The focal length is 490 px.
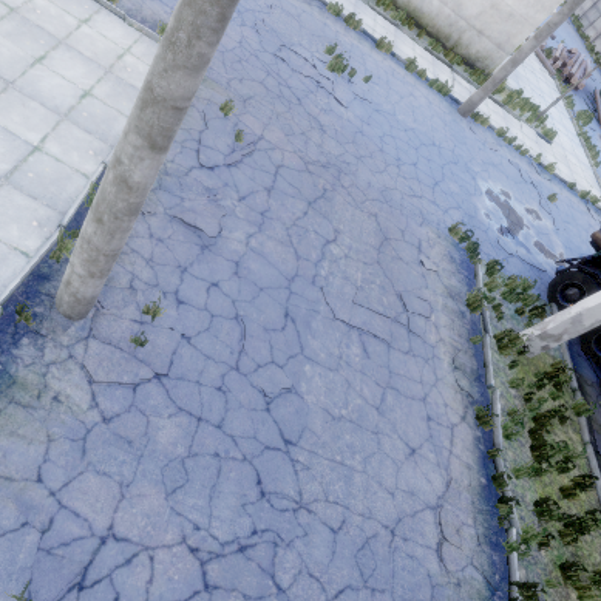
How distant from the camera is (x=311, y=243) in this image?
1041 cm

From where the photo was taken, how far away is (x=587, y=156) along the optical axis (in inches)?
1061

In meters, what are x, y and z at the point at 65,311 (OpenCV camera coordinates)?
(-3.15, 0.15, 6.21)

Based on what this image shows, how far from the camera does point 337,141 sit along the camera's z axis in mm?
13433

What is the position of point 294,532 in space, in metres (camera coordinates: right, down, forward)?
(-0.12, 3.17, 6.70)

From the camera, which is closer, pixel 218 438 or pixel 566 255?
pixel 218 438

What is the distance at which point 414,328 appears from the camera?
10.8 meters

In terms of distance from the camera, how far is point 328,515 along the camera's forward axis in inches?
282

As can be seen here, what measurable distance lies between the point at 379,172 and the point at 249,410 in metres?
8.69

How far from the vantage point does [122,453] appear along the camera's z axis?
585 centimetres

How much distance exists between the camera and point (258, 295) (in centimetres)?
871

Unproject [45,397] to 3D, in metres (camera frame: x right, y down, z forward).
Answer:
(-3.13, 1.20, 5.64)

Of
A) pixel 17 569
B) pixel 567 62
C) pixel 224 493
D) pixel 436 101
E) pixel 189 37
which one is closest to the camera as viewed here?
pixel 189 37

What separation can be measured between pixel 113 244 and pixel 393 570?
19.8 feet

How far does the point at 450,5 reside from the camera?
22.5m

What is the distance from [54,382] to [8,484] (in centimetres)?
131

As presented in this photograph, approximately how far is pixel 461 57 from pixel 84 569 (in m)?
24.5

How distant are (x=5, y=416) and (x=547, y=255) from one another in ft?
54.2

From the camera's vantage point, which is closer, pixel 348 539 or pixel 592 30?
pixel 348 539

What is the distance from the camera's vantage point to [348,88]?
15531 mm

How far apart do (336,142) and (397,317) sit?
5.32 metres

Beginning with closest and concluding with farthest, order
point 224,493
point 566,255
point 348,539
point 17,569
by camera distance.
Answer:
1. point 17,569
2. point 224,493
3. point 348,539
4. point 566,255

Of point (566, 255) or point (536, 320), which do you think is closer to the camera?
point (536, 320)
